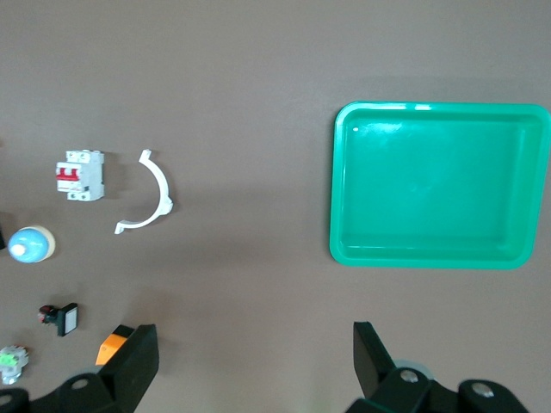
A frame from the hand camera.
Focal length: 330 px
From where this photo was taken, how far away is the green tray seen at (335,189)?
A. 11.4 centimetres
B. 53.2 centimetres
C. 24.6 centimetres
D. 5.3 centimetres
B.
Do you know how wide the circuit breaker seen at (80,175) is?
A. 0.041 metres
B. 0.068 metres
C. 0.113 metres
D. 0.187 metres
B.
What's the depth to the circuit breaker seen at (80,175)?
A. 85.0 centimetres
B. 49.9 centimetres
B.
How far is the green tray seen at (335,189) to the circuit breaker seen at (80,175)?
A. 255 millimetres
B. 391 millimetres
B.
